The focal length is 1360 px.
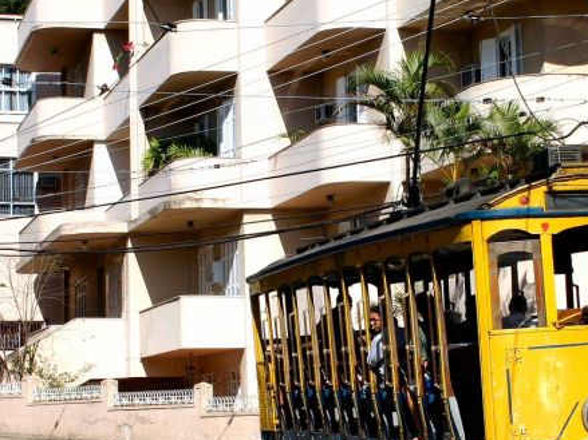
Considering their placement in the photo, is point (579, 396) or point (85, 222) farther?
point (85, 222)

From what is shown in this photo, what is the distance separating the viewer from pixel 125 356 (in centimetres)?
3640

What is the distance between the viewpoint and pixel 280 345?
18.0m

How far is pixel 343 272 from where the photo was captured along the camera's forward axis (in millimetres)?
15263

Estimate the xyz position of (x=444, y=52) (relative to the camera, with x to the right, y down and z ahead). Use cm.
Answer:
(311, -347, 2808)

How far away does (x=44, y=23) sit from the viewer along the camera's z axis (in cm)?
4077

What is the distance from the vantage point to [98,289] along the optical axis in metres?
42.1

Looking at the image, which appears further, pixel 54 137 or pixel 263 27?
pixel 54 137

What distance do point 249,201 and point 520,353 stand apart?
20.0 meters

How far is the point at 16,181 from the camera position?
4914 cm

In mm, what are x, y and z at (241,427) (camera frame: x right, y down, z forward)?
(-1056, 4211, 27668)

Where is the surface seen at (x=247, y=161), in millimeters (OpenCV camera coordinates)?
(-1088, -1374, 31831)

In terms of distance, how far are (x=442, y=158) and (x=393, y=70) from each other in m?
3.92

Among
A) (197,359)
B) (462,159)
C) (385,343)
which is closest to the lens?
(385,343)

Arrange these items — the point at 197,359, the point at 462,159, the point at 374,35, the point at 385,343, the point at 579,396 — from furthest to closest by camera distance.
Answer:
the point at 197,359 > the point at 374,35 > the point at 462,159 > the point at 385,343 > the point at 579,396

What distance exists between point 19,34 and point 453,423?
1316 inches

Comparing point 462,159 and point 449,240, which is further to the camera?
point 462,159

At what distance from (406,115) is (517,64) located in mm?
3305

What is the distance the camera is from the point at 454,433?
1262cm

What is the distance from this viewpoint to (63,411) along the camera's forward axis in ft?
110

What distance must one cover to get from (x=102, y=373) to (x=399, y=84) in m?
15.4

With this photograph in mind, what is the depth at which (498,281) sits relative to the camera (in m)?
12.2

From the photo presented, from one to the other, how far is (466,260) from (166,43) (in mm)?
21438
